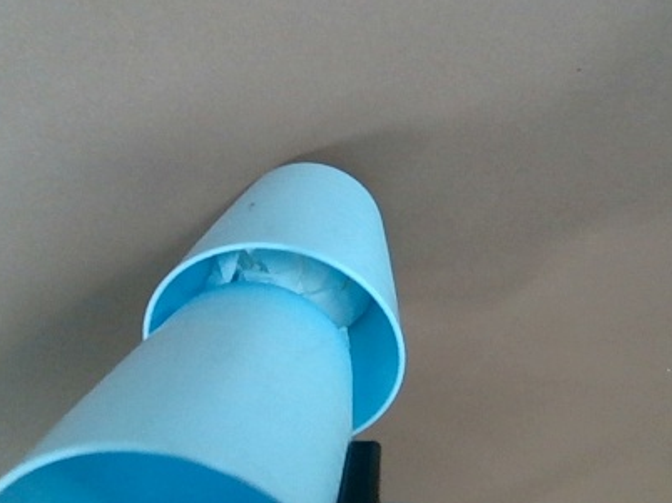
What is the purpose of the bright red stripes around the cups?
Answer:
The cups have no red stripes; they are plain light blue.
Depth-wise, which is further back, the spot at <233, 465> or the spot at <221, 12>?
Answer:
The spot at <221, 12>
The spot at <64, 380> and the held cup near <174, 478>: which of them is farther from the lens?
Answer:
The spot at <64, 380>
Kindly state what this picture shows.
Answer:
The picture shows one light blue cup in front of the mouth of another, which contains pale, crumpled-looking material, against a plain brownish-grey surface.
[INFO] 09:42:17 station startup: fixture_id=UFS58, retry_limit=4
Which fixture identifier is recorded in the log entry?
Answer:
UFS58
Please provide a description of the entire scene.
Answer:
Two light blue cups are seen against a plain brownish-grey surface, with the nearer cup overlapping the open mouth of the farther one. Pale, crumpled or fragmented material is visible inside the farther cup. Part of a dark object, probably a gripper finger, appears at the bottom edge beside the nearer cup.
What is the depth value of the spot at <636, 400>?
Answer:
Approximately 30.0 centimeters
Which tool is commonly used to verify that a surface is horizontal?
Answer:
A spirit level
